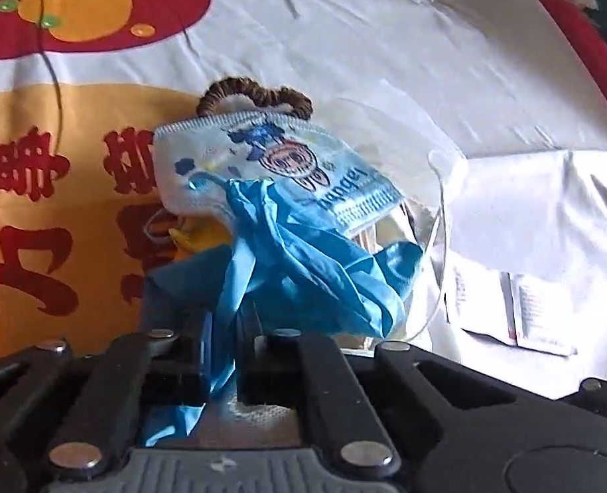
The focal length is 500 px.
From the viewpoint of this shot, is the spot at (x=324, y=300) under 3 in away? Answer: No
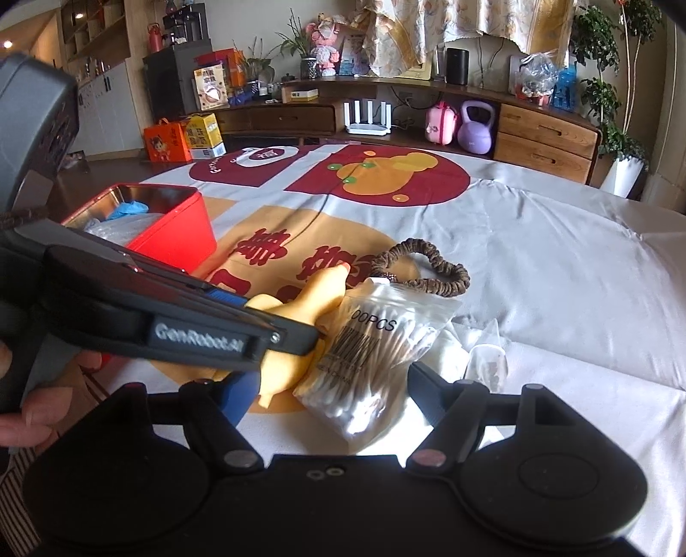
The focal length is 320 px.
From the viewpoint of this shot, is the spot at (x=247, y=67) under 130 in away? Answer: Yes
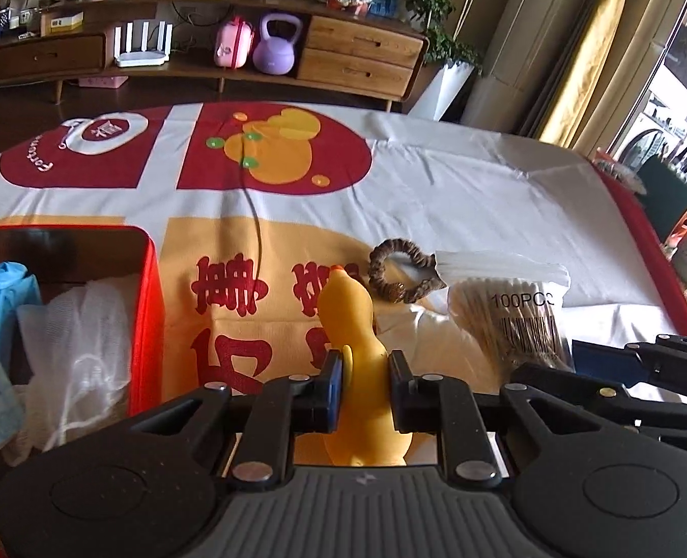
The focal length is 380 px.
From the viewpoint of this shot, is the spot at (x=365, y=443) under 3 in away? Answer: No
